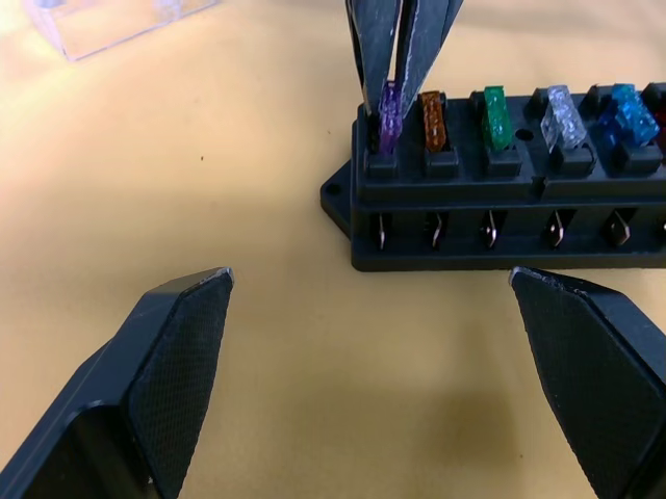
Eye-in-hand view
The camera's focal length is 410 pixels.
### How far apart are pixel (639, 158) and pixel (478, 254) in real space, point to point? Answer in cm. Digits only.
4.5

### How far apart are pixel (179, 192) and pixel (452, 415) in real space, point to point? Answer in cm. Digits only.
10.3

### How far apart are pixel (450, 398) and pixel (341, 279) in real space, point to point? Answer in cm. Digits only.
4.2

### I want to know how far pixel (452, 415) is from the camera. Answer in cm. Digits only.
9.7

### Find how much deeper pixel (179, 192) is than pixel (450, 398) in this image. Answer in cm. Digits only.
3.3

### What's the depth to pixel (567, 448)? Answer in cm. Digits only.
9.3

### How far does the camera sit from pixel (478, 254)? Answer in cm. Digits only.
11.4

